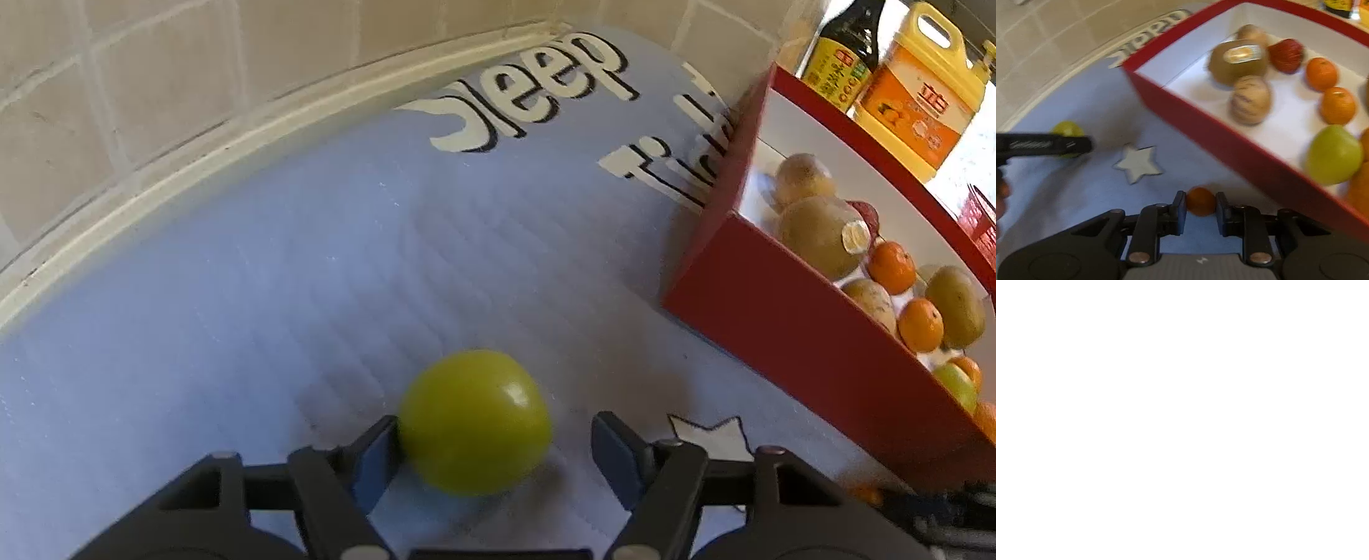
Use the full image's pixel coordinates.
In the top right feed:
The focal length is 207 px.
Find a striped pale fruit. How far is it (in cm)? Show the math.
Pixel: (1250, 100)
Edge pixels: (1231, 94), (1271, 106)
Apparent size = √((1271 - 1231)² + (106 - 94)²) = 42 px
Actual size ≈ 3.7 cm
Distance = focal length · actual size / apparent size = 207 · 3.7 / 42 = 18.2 cm
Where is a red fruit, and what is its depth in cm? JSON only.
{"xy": [1286, 54], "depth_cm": 20.6}
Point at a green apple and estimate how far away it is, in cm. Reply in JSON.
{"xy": [1334, 154], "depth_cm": 12.9}
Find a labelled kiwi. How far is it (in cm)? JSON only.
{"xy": [1237, 61], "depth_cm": 18.7}
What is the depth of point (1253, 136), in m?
0.191
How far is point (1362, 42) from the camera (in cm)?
17.4
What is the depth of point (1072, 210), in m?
0.182
